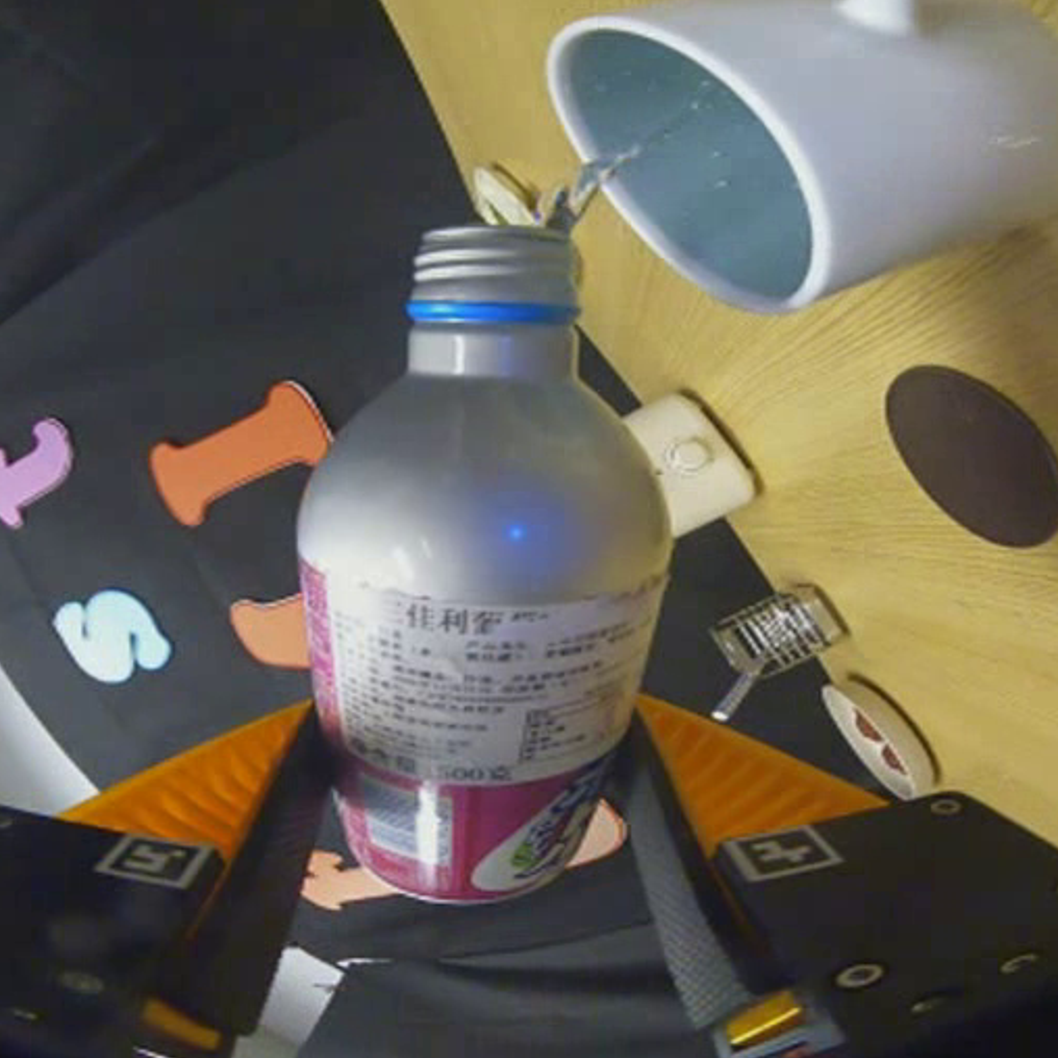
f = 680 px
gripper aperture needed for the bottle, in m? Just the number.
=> 0.057
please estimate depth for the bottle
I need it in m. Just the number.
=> 0.091
